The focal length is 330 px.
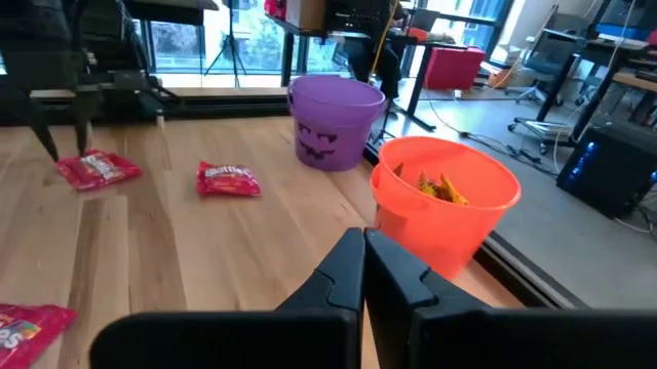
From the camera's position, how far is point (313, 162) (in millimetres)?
526

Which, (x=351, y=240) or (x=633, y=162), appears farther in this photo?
(x=633, y=162)

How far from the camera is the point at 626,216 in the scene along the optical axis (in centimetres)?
232.1

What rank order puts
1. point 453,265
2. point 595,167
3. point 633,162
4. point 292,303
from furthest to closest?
point 595,167
point 633,162
point 453,265
point 292,303

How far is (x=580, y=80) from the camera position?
3.846 metres

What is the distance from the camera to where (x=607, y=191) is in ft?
7.543

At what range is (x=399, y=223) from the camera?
32.7 centimetres

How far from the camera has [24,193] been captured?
1.243 ft

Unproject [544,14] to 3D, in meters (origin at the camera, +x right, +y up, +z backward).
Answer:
(2.894, 2.354, -4.574)

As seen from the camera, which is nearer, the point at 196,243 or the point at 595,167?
the point at 196,243

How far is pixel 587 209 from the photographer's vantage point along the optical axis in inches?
92.94

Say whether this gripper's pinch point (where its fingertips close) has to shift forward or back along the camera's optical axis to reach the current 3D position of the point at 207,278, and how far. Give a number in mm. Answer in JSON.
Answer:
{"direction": "forward", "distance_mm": 212}

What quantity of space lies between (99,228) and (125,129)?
0.826 ft

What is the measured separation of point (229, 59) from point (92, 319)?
3.719 m

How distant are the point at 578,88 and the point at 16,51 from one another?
5.357 meters

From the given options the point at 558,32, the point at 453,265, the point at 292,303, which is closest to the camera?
the point at 292,303

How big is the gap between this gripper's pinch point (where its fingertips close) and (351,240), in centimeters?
1.7

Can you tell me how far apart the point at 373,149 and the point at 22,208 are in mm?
474

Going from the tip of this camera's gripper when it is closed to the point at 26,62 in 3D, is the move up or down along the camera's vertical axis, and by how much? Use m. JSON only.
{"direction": "up", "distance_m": 0.126}

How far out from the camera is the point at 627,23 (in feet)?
8.163

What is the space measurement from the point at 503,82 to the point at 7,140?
5318 millimetres

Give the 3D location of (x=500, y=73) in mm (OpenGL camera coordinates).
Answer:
(2365, 1599, -4759)

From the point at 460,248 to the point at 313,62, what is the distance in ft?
12.253

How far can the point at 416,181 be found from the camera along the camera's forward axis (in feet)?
1.380

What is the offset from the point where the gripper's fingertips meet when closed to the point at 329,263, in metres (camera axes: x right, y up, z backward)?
(-0.012, 0.000, 0.032)

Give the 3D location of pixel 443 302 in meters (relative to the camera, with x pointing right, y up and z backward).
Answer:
(0.020, -0.022, -0.061)

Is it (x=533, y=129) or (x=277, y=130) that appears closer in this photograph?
(x=277, y=130)
